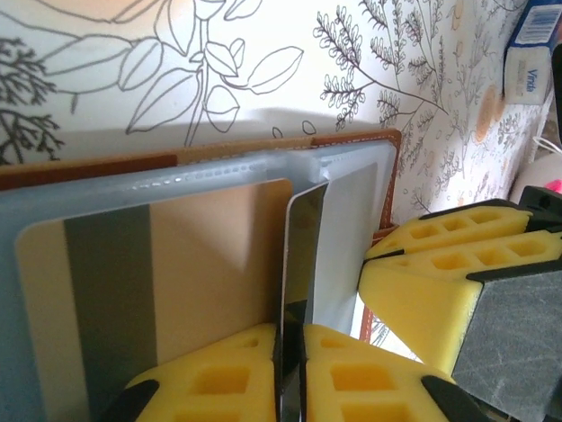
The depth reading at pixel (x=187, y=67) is 7 cm.
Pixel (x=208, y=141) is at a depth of 8 cm.
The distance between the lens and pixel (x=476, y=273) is 10 cm.
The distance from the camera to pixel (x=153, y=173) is 6 cm.
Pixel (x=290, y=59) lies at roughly 9 cm from the camera.
